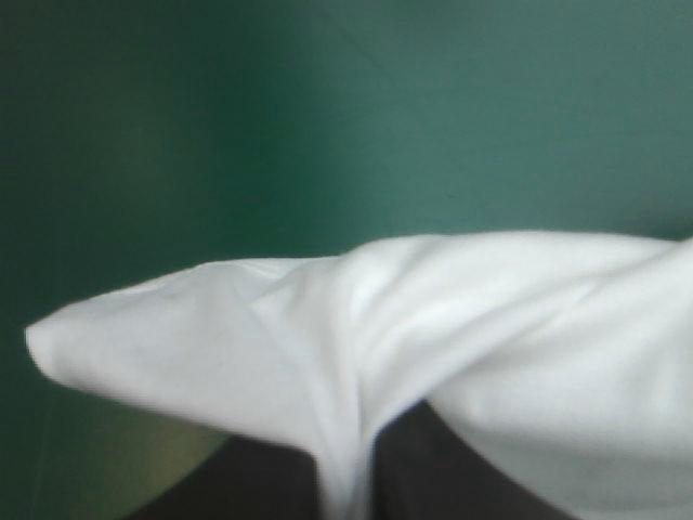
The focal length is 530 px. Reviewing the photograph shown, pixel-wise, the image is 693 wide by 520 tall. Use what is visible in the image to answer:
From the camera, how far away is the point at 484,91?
0.341 metres

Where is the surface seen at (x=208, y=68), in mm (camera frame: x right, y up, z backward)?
(-92, 113, -370)

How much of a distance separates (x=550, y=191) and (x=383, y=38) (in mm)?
149

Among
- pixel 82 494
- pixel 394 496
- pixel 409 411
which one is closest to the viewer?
pixel 394 496

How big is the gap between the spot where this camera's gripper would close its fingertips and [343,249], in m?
0.204

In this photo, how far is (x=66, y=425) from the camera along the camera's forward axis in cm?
31.7

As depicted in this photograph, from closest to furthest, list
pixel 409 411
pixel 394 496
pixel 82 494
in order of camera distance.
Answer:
pixel 394 496 → pixel 409 411 → pixel 82 494

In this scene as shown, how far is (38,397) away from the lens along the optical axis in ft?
1.060

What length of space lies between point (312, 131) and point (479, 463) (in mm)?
296

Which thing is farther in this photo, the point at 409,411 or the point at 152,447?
the point at 152,447

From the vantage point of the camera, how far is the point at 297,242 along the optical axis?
32.9cm

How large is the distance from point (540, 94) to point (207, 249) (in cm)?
22.9

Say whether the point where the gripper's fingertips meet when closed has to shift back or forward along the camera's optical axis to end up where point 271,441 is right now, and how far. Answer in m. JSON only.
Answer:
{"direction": "back", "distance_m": 0.044}

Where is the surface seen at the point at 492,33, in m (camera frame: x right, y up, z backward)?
(0.098, 0.131, -0.351)

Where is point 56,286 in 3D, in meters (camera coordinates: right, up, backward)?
(-0.180, -0.034, -0.340)

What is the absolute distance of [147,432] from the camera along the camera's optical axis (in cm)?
31.1

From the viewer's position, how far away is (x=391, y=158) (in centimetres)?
33.6

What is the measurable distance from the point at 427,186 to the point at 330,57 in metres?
0.113

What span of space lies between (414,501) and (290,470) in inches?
0.64

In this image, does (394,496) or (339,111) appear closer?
(394,496)

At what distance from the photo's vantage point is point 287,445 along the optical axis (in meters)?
0.075

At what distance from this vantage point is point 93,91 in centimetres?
37.6

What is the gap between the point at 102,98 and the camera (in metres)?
0.373

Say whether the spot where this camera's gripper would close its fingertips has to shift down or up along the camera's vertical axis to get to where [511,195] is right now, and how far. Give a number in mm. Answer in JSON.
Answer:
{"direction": "up", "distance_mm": 54}

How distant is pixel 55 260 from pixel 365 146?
0.211 metres

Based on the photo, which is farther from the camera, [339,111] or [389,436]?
[339,111]

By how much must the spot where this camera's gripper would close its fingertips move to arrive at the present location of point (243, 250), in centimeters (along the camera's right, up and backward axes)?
(-6.3, 2.1, -21.1)
